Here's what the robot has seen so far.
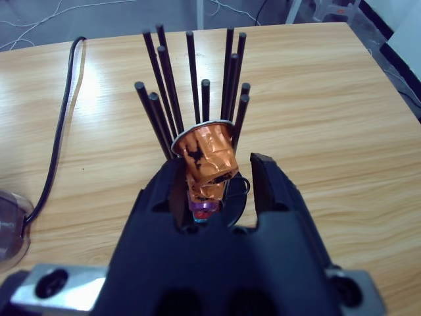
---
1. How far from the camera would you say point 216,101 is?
Approx. 334 millimeters.
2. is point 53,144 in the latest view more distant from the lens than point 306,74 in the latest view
No.
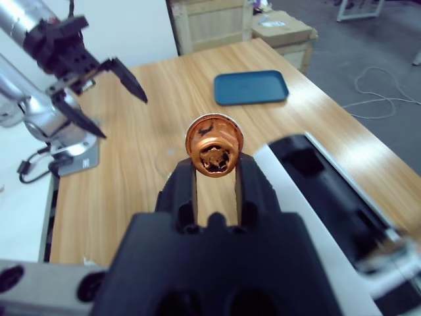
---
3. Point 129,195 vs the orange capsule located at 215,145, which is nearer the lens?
The orange capsule located at 215,145.
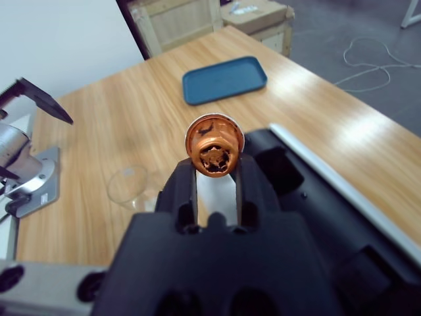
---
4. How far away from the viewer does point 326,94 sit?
Approx. 481 millimeters.
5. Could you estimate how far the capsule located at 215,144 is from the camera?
Approx. 104 millimeters.
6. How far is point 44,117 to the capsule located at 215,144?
Approx. 833 millimeters.
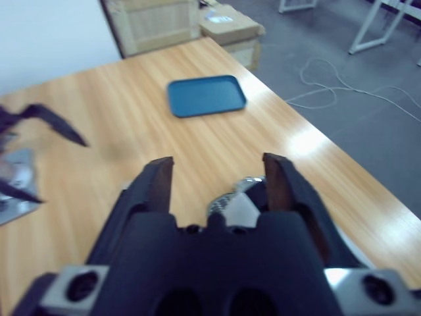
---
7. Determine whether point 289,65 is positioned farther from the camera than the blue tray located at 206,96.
Yes.
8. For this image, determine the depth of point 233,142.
Approx. 539 millimeters.
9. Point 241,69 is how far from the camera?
Approx. 733 millimeters.
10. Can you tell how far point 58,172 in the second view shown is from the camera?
Approx. 502 millimeters.
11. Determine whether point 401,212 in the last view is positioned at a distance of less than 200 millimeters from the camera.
No.
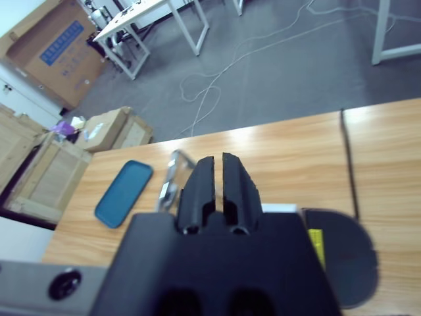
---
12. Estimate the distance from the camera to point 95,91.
Approx. 4023 millimeters.
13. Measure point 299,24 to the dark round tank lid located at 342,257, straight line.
Approx. 2576 millimeters.
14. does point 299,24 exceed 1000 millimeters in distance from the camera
Yes.
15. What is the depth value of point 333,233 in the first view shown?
Approx. 252 millimeters.
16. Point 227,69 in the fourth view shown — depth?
Approx. 731 millimeters.
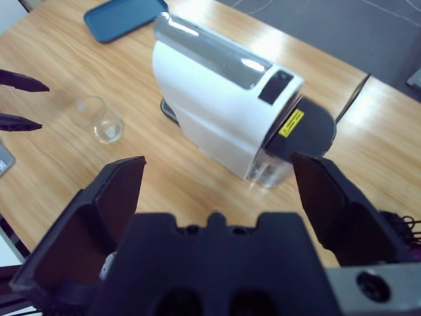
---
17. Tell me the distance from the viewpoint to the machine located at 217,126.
Approx. 289 millimeters.
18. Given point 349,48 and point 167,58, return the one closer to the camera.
Point 167,58.
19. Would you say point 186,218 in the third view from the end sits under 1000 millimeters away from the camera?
Yes.
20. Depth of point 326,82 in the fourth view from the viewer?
Approx. 1991 millimeters.
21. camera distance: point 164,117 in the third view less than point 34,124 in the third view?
Yes.
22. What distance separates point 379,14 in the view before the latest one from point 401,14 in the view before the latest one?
Approx. 804 millimeters.
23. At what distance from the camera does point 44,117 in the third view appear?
Approx. 665 millimeters.
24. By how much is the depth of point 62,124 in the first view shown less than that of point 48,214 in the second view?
161 millimeters.
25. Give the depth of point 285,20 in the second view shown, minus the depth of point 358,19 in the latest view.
-360 millimeters.
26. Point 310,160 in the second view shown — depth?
Approx. 215 millimeters.
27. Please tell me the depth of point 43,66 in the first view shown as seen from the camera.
Approx. 352 millimeters.
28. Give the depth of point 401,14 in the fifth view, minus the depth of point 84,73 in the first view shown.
1216 millimeters.
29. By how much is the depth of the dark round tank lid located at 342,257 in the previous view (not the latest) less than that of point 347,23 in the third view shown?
1943 millimeters.
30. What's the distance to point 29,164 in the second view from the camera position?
Approx. 529 millimeters.
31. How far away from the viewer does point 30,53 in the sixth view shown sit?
Approx. 571 millimeters.
